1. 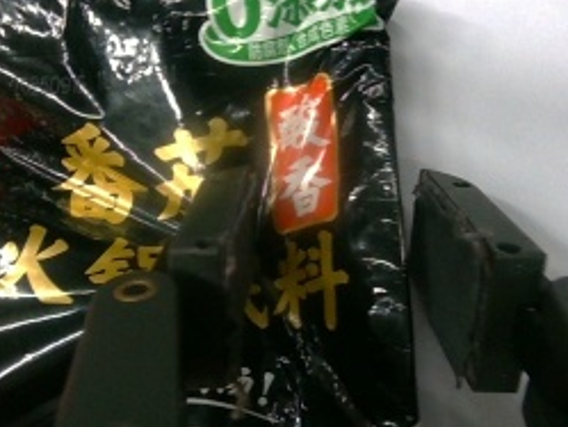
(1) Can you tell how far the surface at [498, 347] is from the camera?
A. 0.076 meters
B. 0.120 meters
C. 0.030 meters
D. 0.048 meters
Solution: A
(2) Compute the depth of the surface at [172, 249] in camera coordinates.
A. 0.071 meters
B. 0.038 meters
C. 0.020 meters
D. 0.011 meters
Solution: A
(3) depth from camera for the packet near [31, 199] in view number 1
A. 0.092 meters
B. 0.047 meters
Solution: A
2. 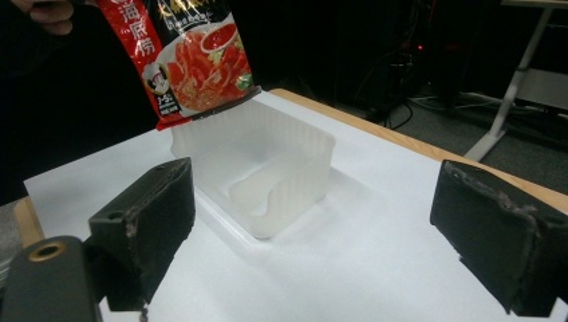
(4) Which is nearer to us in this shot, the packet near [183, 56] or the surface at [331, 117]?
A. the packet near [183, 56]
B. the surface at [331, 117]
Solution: A
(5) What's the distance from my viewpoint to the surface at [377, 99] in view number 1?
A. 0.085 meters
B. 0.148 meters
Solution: A
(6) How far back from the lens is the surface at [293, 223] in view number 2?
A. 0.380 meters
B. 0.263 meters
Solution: A
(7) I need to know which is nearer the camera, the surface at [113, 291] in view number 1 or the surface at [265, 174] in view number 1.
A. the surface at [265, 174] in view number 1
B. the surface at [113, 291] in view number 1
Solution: B
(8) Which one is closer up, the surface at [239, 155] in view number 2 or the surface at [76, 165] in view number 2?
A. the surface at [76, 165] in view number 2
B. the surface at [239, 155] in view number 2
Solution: B
